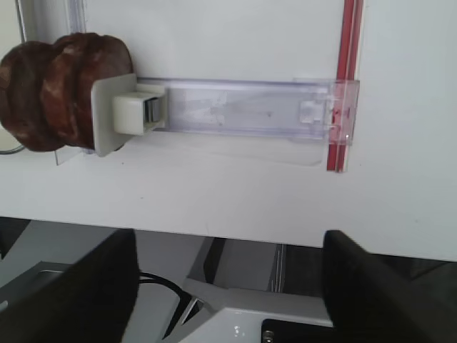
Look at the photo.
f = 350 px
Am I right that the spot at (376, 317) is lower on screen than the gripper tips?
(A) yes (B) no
(A)
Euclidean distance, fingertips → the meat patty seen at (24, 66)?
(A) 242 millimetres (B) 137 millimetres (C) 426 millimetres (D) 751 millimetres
(B)
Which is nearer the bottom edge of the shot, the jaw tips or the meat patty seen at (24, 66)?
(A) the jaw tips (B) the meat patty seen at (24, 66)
(A)
